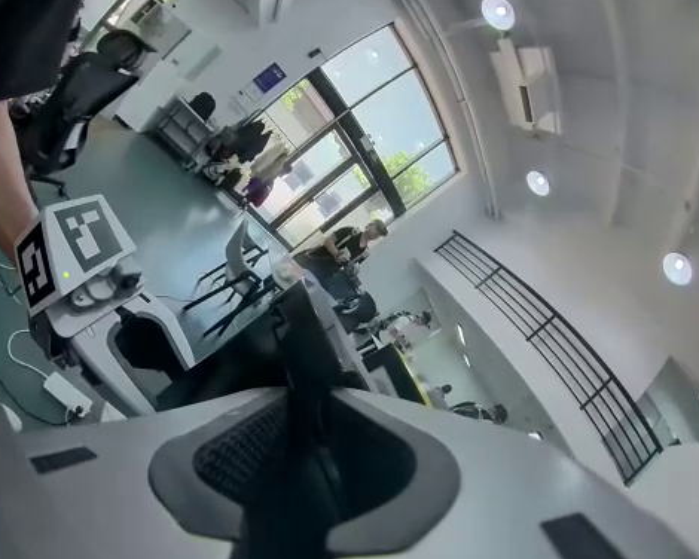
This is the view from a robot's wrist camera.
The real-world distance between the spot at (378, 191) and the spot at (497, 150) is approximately 2.8 metres.
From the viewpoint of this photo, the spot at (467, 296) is 4.5 metres away.
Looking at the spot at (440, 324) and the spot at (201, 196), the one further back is the spot at (440, 324).
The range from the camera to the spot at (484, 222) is 5.2 metres.
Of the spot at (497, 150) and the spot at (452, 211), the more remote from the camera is the spot at (452, 211).
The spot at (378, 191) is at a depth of 4.6 metres.
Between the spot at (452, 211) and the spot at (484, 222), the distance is 0.9 metres.
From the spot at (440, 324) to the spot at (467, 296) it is 1.4 metres.
